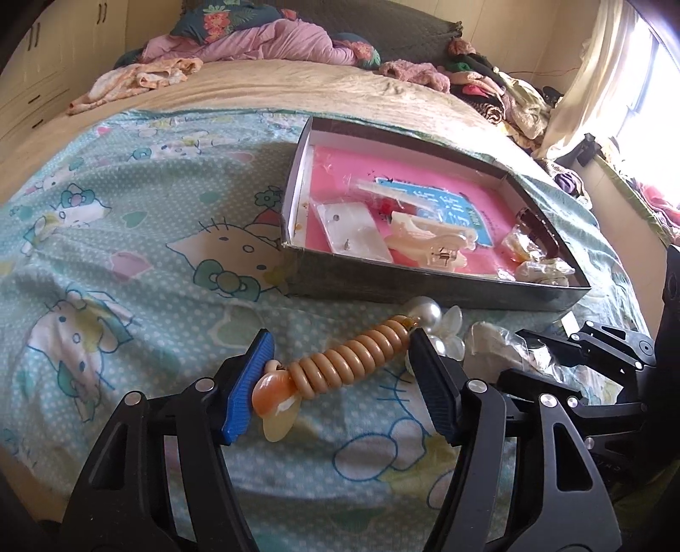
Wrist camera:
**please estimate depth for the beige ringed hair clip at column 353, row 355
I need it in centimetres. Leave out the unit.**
10.2

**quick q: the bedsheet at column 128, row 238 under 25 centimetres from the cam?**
yes

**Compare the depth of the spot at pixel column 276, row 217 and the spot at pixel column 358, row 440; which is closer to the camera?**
spot at pixel column 358, row 440

